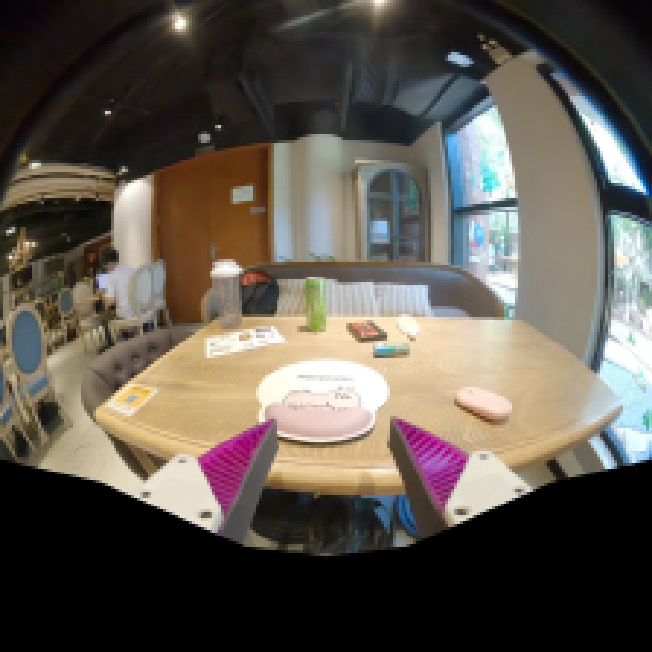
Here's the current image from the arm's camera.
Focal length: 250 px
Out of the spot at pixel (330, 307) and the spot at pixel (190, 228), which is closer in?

The spot at pixel (330, 307).

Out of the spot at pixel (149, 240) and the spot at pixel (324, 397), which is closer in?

The spot at pixel (324, 397).

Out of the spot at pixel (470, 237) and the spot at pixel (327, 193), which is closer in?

The spot at pixel (470, 237).

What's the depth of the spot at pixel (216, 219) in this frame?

3.10m.

